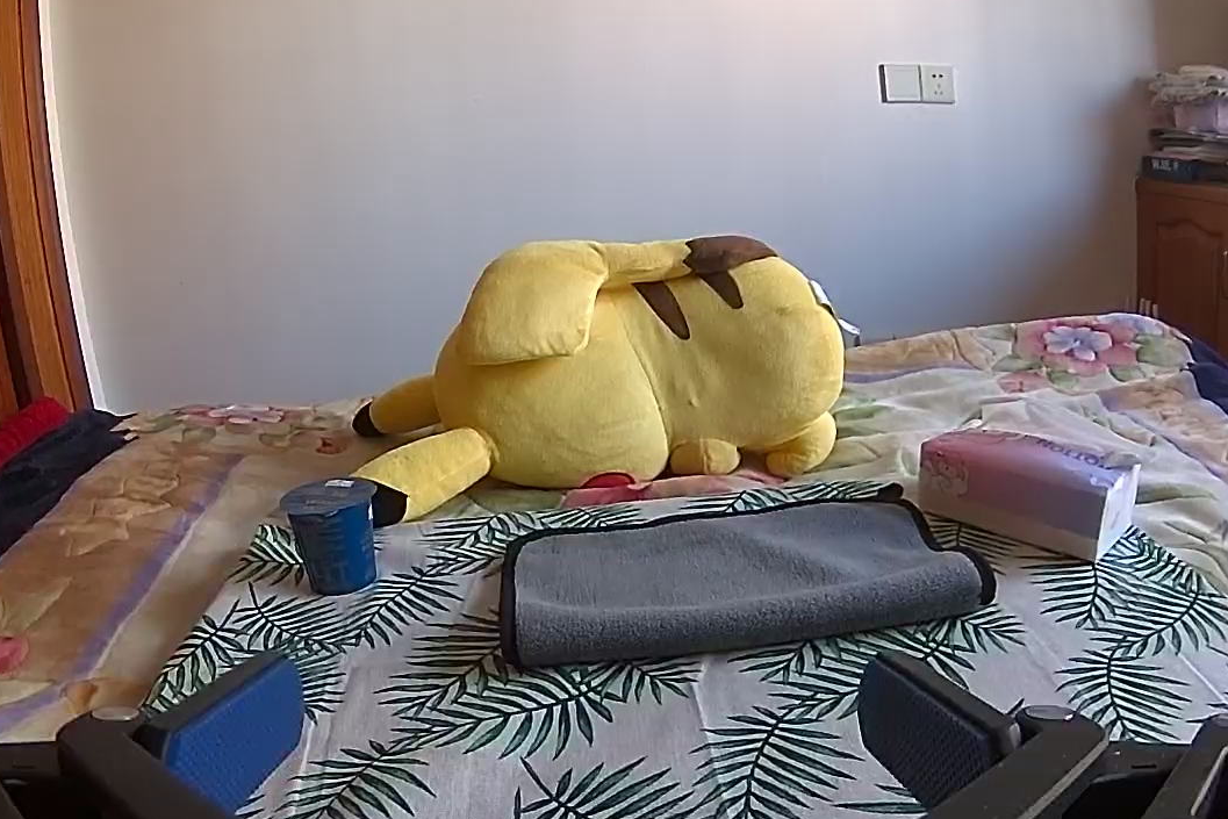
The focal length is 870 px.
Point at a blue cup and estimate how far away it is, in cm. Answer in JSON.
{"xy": [330, 516], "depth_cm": 54.3}
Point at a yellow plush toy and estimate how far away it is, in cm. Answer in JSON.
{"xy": [588, 359], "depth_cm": 73.3}
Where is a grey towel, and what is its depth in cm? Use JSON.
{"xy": [691, 584], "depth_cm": 52.0}
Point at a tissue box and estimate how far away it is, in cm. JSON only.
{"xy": [1053, 495], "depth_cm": 51.8}
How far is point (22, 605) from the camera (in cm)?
53.5
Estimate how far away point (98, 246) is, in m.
1.671
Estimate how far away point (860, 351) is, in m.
1.034
